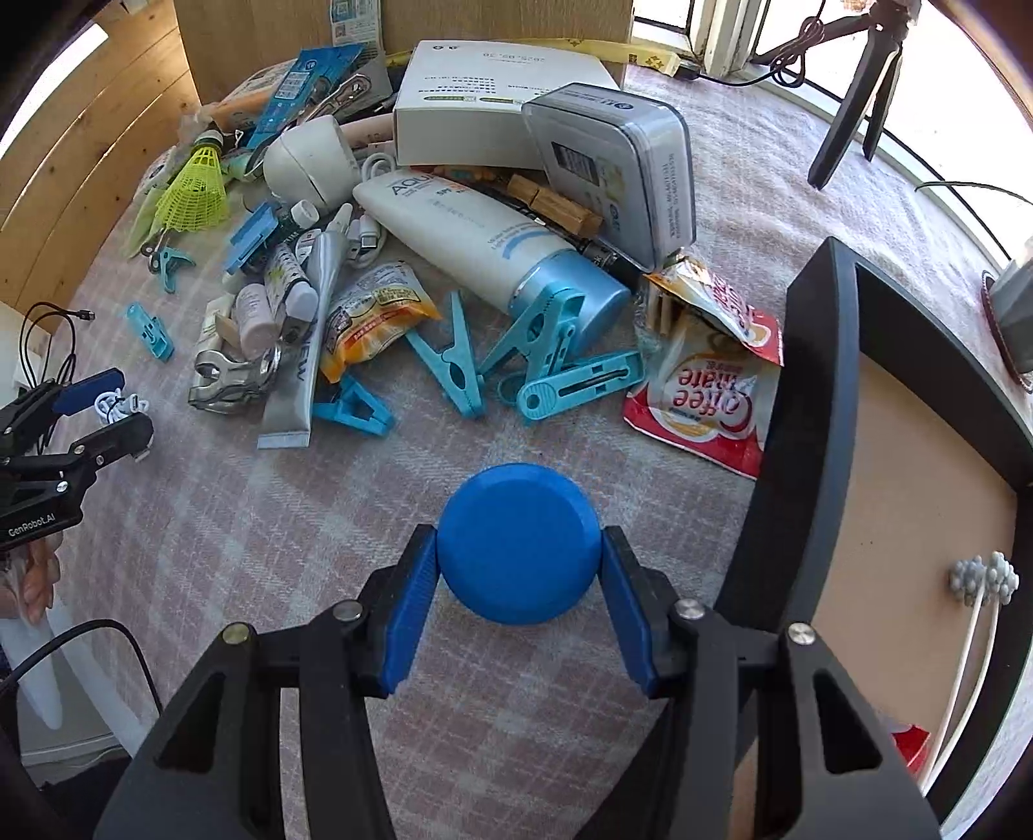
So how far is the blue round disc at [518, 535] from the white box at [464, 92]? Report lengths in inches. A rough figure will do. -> Best guess: 7 inches.
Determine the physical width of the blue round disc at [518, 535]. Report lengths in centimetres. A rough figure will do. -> Just about 5 centimetres.
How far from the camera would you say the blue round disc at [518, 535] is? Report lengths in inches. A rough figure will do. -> Around 4 inches.
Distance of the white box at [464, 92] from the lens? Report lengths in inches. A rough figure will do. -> About 5 inches.
